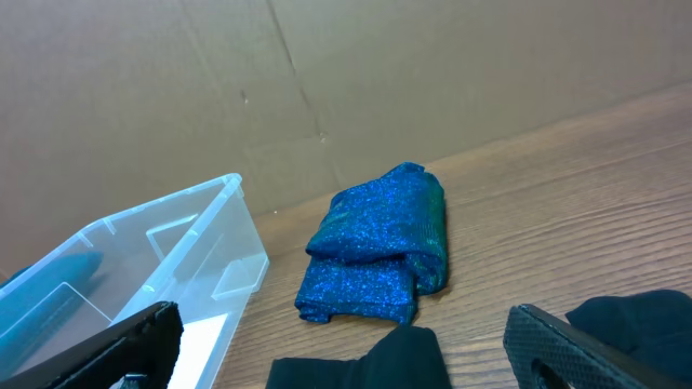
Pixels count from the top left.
### Check: point x=474, y=287 nearer than 10 in to camera? Write 1 for yes and 0 for no.
0

### For this image, is point x=370, y=17 less than 30 in away from the camera? Write 1 for yes and 0 for no.
1

### At what distance from the camera does point x=455, y=164 appear? Report lengths in inches.
22.7 in

### From the camera's viewpoint, is point x=421, y=209 closer in than point x=550, y=280? Write 1 for yes and 0 for no.
0

### How far back from the lens is point x=661, y=358? Report lengths in inches.
8.7 in

### depth of point x=424, y=92
Report lengths in inches.
22.5 in

